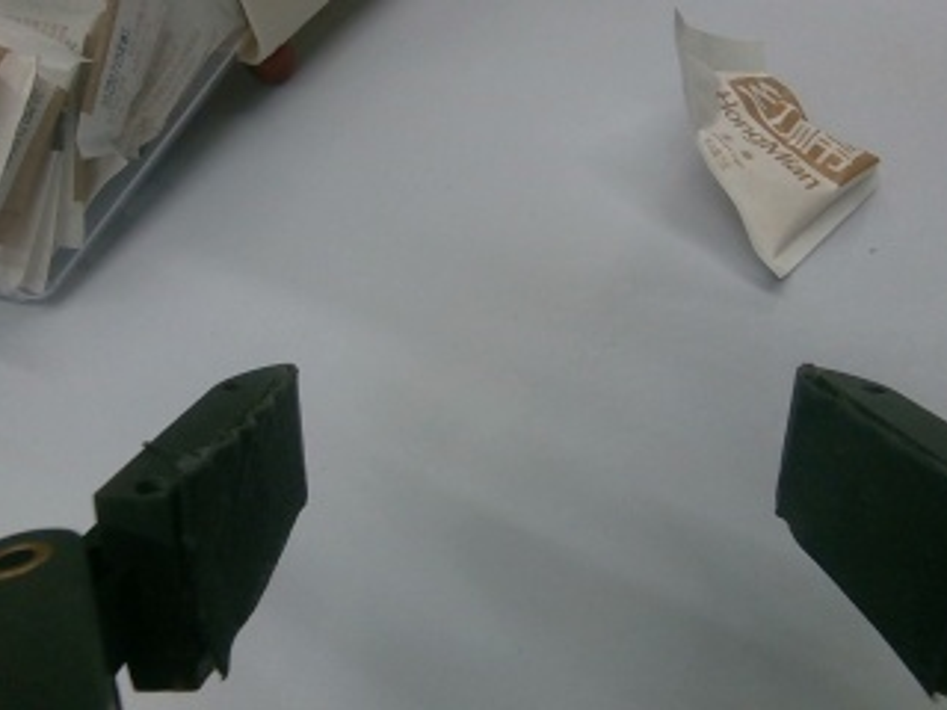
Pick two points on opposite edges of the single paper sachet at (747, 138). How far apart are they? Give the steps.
True size ≈ 5.3 cm
Edges: (680, 71), (835, 226)
Apparent size = √((835 − 680)² + (226 − 71)²) = 219 px
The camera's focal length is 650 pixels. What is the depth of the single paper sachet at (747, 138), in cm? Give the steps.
Depth = focal length × true size ÷ apparent size = 650 × 5.3 ÷ 219 = 15.7 cm
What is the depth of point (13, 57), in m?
0.151
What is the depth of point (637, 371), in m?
0.143
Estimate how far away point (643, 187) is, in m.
0.174
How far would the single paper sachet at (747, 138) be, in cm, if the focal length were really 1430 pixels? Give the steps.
Depth = focal length × true size ÷ apparent size = 1430 × 5.3 ÷ 219 = 34.6 cm
